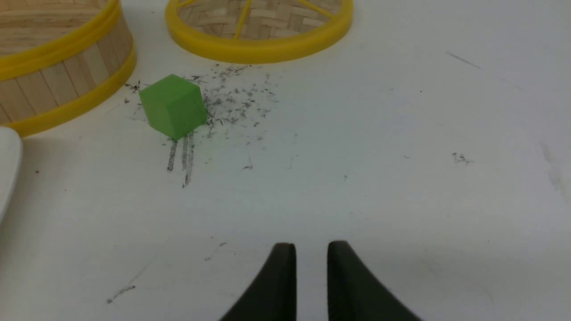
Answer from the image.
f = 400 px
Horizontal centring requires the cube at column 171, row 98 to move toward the right.
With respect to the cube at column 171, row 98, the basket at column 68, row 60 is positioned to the left in the frame.
